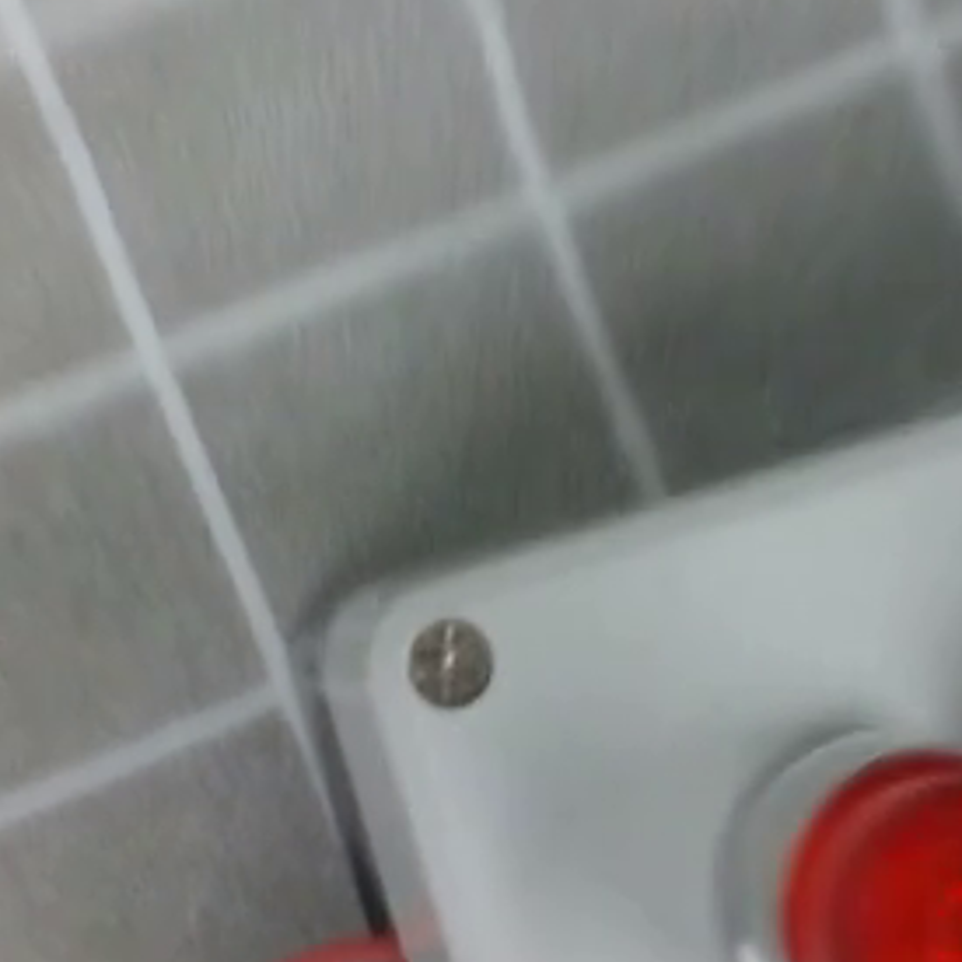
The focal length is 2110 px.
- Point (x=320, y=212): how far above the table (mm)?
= 0
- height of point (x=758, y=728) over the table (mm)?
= 68
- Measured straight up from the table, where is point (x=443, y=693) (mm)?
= 66
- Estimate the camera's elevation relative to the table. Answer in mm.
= 237
